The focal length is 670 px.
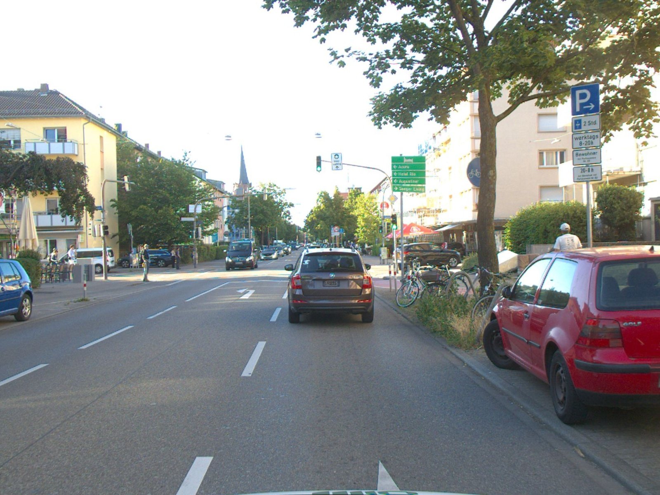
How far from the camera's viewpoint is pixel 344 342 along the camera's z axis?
10548mm

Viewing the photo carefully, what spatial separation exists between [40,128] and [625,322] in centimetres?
5670

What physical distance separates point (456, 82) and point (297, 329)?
5.40m

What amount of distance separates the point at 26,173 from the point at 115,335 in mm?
16985

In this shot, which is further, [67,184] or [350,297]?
[67,184]

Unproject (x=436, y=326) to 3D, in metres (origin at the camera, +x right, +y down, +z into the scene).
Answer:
(1.88, 1.33, 11.73)

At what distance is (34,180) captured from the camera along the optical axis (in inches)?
1047

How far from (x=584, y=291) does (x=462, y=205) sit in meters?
53.1

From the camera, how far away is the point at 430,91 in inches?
486

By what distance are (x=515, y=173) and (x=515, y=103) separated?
4359cm

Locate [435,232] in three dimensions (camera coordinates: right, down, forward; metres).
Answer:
(9.68, -1.36, 61.01)

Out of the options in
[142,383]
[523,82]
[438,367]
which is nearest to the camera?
[142,383]

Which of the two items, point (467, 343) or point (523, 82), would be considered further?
point (523, 82)

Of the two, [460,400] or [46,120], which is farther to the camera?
[46,120]

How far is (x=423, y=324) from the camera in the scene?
11883 mm

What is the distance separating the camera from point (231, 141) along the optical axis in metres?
44.7

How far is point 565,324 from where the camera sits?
571 centimetres

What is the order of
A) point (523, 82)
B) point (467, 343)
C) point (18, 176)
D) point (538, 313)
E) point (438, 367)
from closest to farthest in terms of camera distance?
point (538, 313) → point (438, 367) → point (467, 343) → point (523, 82) → point (18, 176)

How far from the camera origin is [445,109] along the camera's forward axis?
38.8 feet

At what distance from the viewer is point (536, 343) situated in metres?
6.56

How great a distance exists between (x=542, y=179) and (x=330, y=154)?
79.8 feet

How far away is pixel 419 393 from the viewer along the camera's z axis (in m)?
7.02

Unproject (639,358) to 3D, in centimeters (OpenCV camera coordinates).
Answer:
(234, 80, 504)
